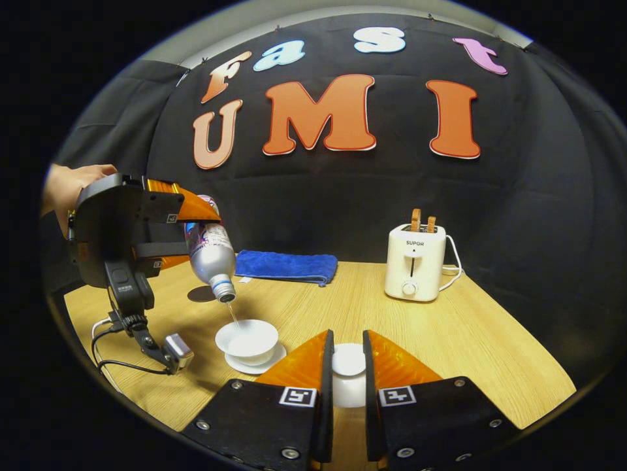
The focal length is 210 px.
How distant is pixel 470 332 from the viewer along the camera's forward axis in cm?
23.5

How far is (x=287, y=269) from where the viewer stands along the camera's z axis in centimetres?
61.1

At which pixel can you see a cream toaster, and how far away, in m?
(415, 263), 0.374 m

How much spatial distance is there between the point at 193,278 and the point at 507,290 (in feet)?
3.236

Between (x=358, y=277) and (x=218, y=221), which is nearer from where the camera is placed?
(x=218, y=221)

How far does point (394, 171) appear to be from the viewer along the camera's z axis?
0.541 metres

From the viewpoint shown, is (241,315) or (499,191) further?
(499,191)

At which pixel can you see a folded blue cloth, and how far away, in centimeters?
(286, 266), 62.8 centimeters

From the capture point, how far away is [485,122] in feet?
1.171

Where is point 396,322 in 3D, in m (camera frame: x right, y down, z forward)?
(0.145, 0.178, 0.324)

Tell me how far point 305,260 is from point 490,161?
2.224 feet

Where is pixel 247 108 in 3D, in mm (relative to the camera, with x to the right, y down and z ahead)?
(-269, -529, 616)

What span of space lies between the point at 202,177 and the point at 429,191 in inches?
34.59

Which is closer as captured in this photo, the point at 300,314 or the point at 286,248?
the point at 300,314

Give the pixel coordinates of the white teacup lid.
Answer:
(348, 369)

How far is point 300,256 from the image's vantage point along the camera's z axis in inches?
27.67

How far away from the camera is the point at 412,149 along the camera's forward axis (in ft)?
1.627

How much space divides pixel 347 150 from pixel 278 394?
0.631 metres

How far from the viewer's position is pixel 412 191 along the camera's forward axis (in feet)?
1.772

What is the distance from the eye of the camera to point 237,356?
0.643 ft
